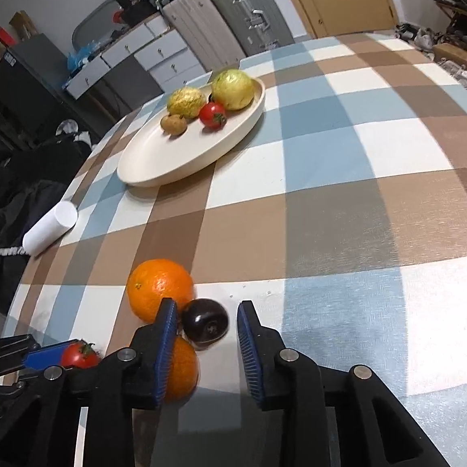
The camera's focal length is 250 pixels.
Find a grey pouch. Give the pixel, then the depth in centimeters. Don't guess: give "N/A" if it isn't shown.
N/A
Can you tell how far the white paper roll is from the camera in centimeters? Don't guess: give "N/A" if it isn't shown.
Approx. 33.0 cm.
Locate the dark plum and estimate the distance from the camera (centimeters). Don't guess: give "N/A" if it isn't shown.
x=206, y=319, 12.6 cm
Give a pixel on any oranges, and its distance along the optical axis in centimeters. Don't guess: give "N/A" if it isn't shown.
x=160, y=289, 13.8 cm
